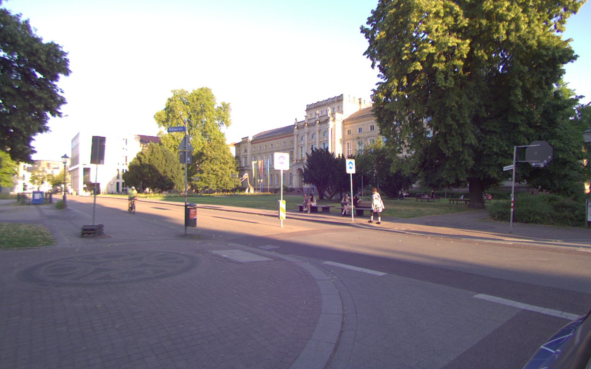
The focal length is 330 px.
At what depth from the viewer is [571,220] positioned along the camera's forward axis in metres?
14.8

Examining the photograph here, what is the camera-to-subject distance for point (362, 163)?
1107 inches

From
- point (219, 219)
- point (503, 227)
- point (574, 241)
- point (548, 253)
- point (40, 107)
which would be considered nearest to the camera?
point (548, 253)

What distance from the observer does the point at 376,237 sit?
10.3 meters

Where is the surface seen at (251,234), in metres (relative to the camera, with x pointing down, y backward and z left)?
(1.67, -11.32, 1.52)

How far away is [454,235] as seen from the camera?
38.9ft

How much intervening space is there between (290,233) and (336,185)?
2082 cm

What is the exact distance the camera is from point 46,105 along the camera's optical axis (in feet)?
35.3

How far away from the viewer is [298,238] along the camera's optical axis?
1035 centimetres

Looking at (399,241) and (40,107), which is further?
(40,107)

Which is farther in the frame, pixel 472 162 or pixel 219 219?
pixel 472 162

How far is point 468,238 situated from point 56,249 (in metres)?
11.8

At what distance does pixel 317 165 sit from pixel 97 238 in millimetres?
23466

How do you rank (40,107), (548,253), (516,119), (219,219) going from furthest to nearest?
(516,119)
(219,219)
(40,107)
(548,253)

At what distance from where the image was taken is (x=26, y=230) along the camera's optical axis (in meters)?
9.61

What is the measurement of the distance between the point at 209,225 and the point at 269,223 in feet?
8.61

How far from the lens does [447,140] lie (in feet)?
77.2

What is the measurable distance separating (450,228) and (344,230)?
176 inches

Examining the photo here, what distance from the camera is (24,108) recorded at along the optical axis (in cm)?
1033

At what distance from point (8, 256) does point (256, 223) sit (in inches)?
354

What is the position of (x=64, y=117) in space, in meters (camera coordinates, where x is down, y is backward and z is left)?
(-2.21, -11.09, 7.95)

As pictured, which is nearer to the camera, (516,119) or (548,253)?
(548,253)

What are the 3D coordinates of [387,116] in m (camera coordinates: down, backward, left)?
(-4.49, -22.78, -6.36)
